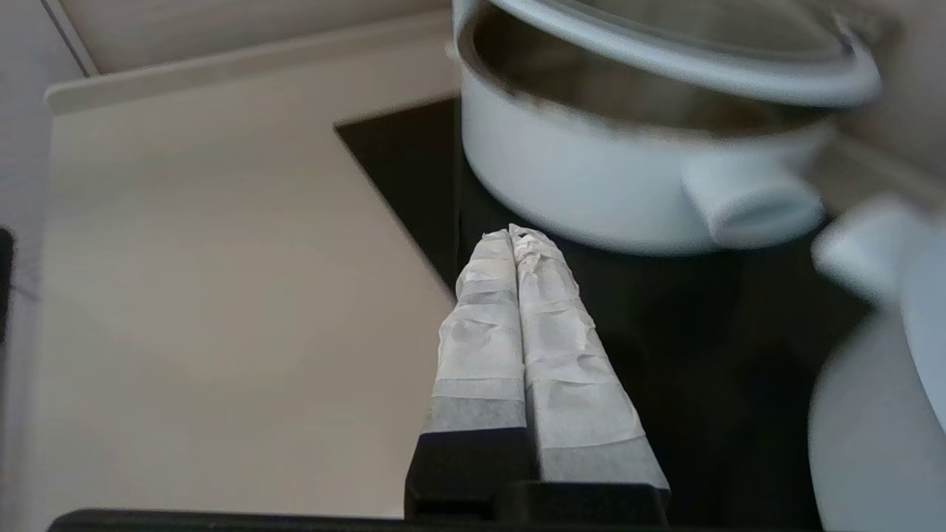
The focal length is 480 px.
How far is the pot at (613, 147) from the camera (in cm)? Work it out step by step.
Actual size ≈ 27.2 cm
Edge pixels: (463, 102), (822, 211)
Size in pixels = √((822 - 463)² + (211 - 102)²) = 375 px
Depth = focal length × actual size / size in pixels = 480 × 27.2 / 375 = 34.8 cm
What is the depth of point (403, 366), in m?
0.294
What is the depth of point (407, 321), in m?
0.319
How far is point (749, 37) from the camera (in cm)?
41.8
